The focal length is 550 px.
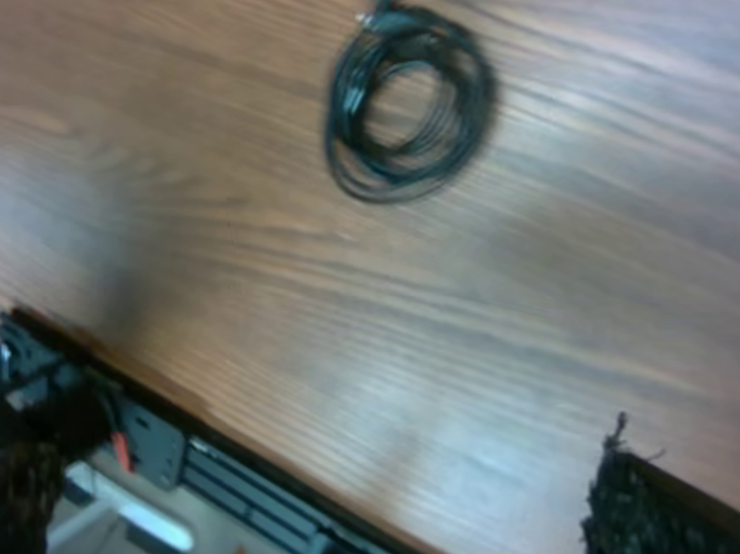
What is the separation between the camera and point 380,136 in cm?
35.6

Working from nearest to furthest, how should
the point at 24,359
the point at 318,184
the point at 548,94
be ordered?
1. the point at 548,94
2. the point at 318,184
3. the point at 24,359

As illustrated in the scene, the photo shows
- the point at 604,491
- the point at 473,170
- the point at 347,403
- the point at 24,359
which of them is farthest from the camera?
the point at 24,359

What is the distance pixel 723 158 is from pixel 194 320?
376 millimetres

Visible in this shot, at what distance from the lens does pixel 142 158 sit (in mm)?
434

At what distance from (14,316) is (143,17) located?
12.79 inches

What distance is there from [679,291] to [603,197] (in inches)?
2.57

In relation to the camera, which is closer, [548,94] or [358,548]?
[548,94]

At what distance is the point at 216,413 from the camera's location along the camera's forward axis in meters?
0.466

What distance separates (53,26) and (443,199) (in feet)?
1.183

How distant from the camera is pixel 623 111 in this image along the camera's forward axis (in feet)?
0.995

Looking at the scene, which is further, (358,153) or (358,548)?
(358,548)

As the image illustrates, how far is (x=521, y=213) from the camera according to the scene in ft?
1.100

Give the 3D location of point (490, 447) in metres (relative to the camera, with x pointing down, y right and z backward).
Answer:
(0.115, 0.080, -0.377)

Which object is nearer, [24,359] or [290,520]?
[290,520]

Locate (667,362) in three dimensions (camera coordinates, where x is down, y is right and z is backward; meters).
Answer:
(0.049, 0.168, -0.324)

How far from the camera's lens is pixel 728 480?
32.7cm

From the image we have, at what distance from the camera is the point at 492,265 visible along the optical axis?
13.72 inches

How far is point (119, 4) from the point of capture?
40.9 centimetres

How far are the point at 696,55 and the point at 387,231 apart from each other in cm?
19.2

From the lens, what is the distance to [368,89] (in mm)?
350

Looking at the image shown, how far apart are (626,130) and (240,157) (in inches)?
9.89

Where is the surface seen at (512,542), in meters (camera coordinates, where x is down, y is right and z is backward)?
(0.184, 0.098, -0.388)
